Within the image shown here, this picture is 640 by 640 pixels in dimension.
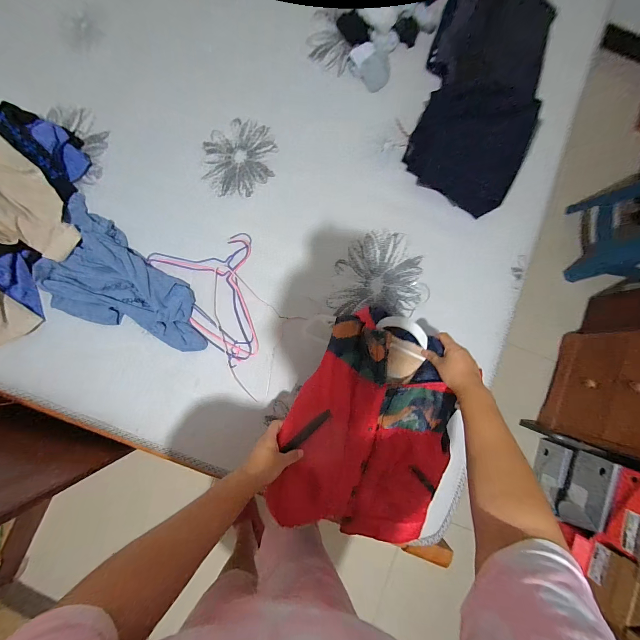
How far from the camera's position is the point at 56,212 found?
0.732 m

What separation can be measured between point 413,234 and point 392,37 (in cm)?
55.4

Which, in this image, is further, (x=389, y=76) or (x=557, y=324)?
(x=557, y=324)

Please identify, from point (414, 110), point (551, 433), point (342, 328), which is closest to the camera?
point (342, 328)

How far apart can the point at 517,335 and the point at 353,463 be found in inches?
51.23

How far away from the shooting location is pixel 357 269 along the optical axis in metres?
0.806

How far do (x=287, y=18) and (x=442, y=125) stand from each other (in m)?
0.546

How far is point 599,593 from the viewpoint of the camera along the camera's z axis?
871 millimetres

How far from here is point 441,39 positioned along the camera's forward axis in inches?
32.97

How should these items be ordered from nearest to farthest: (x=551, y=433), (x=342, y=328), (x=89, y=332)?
(x=342, y=328) < (x=89, y=332) < (x=551, y=433)

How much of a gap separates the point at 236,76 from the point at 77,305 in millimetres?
742

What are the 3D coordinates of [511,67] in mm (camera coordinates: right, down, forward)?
(514, -676, 799)

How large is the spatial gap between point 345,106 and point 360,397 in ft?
2.696

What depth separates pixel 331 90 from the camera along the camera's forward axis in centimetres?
86.7

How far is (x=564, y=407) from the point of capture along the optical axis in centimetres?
115.4

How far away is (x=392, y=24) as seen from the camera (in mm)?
830

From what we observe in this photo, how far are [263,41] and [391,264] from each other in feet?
2.390

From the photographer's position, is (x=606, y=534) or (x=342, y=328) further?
(x=606, y=534)

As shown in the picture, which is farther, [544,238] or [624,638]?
[544,238]

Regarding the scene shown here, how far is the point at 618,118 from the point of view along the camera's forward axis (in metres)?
1.400

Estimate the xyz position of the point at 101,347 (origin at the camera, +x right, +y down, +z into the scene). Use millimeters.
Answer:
(-552, 69, 754)

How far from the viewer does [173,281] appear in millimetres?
756

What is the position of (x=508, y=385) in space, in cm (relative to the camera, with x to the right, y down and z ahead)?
(85.9, 29.9, 135.7)
